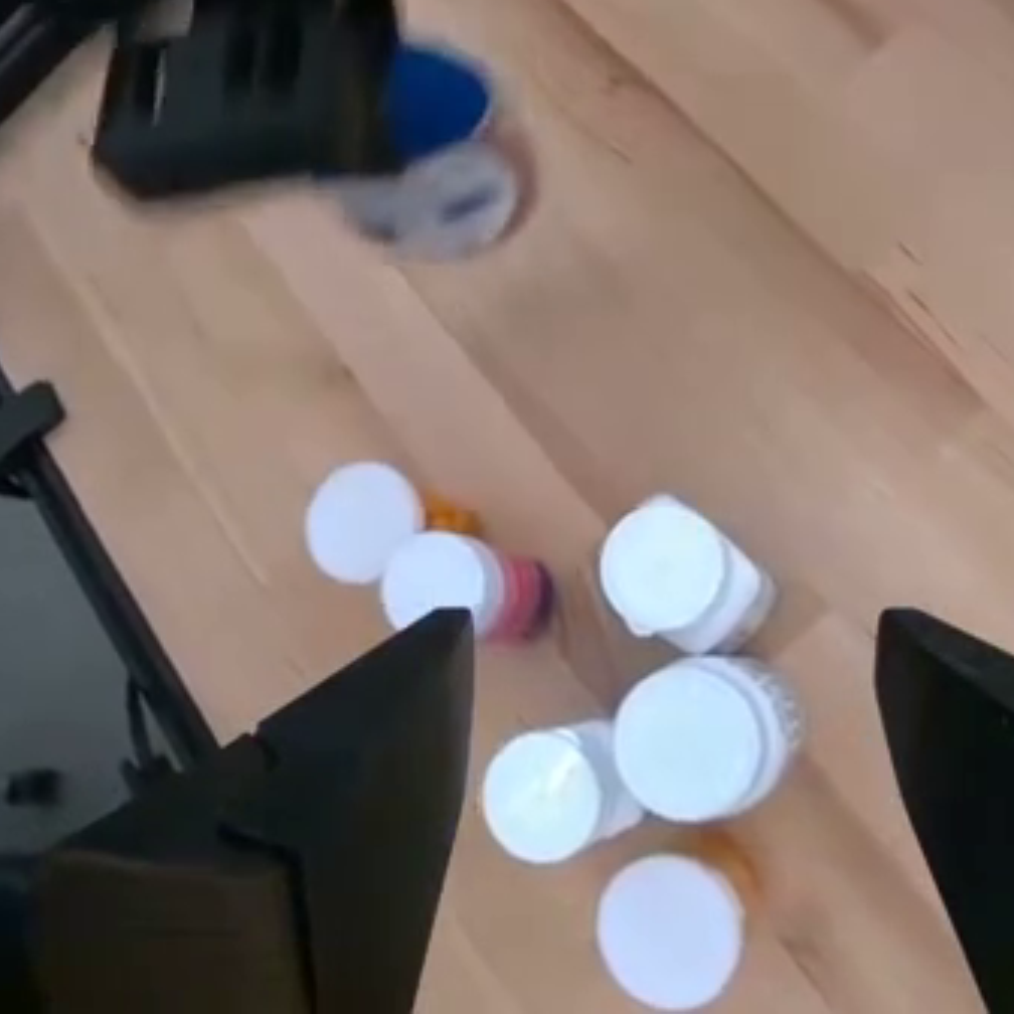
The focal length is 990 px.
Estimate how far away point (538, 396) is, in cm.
41.9
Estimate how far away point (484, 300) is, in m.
0.436
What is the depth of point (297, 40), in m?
0.209
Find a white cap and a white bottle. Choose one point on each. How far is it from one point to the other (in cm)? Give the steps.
White cap: at (671, 906), depth ≈ 30.0 cm
White bottle: at (692, 593), depth ≈ 30.0 cm
Offset across the image ≈ 9.7 cm
Depth offset = 30.0 − 30.0 = 0.0 cm
Straight-line distance = √(offset across the image² + depth offset²) = √(9.7² + 0.0²) = 9.7 cm
